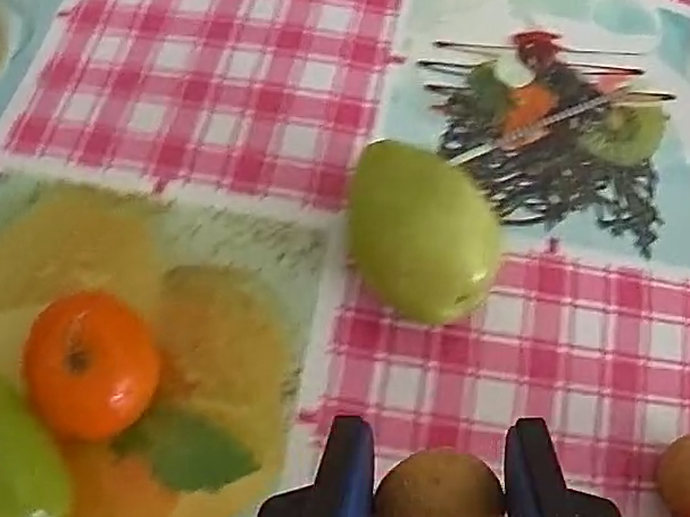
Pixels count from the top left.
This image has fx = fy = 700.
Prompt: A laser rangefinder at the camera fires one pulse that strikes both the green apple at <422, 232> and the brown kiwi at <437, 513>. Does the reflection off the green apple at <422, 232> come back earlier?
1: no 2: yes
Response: 1

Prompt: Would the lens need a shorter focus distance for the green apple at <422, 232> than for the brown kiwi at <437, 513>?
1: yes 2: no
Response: 2

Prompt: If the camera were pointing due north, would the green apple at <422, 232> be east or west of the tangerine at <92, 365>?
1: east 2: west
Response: 1

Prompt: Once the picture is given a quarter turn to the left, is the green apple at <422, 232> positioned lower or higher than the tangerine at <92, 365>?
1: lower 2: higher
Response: 2

